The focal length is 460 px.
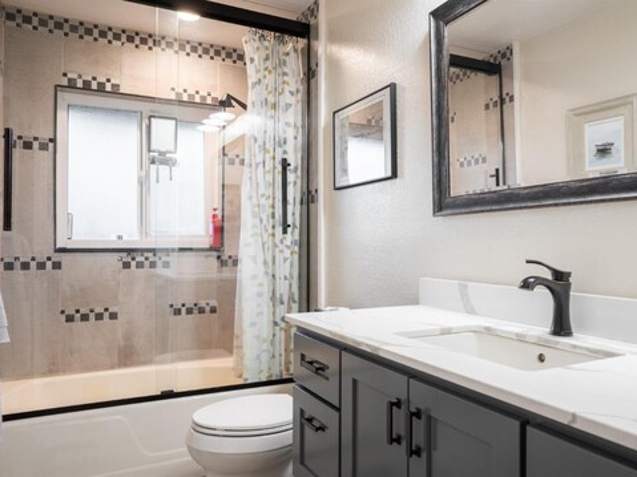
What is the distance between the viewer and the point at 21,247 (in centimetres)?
271

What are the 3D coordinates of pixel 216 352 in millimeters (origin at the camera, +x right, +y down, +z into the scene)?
(-608, 680, 2727)

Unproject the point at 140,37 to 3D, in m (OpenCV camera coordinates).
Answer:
(-1.13, -1.27, 2.91)

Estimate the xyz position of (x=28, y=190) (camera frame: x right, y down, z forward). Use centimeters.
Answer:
(-173, -29, 275)

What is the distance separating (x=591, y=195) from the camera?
116cm

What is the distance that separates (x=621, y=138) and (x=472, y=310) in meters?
0.68

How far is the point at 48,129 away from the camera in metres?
2.81

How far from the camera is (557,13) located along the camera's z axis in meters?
1.29

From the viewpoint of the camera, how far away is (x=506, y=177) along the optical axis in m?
1.44

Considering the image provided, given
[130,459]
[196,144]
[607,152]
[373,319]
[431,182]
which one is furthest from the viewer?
[196,144]

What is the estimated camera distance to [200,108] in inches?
110

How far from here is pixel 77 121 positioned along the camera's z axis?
2917mm

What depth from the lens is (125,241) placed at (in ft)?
9.83

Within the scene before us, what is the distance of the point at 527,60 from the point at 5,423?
8.48ft

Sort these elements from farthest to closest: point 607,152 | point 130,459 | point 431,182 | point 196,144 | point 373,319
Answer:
point 196,144 > point 130,459 > point 431,182 > point 373,319 > point 607,152

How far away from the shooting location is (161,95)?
2.86m

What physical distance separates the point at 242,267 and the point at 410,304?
46.1 inches

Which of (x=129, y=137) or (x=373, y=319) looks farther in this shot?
(x=129, y=137)

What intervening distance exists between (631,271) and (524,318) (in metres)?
0.32

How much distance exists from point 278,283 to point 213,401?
29.6 inches

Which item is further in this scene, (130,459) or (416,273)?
(130,459)

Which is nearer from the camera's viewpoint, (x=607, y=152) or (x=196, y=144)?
(x=607, y=152)

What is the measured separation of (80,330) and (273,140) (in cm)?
170
